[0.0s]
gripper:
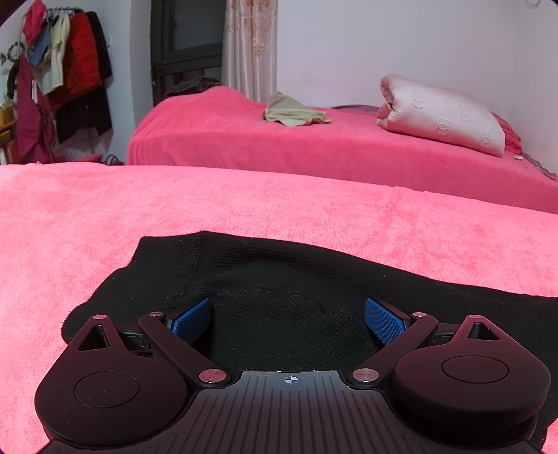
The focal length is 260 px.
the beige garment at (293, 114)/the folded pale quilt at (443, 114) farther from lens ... the beige garment
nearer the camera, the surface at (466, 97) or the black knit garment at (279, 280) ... the black knit garment at (279, 280)
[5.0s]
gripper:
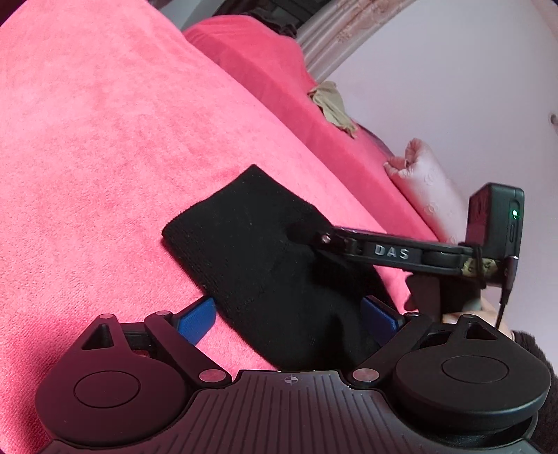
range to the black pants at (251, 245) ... 183 millimetres
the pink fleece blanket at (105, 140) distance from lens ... 148 millimetres
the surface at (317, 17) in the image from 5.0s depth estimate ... 1035 millimetres
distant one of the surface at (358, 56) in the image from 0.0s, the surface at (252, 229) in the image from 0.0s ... the surface at (358, 56) in the image from 0.0s
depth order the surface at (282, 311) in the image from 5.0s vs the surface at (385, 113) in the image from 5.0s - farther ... the surface at (385, 113) in the image from 5.0s
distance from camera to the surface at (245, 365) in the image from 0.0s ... 121 millimetres
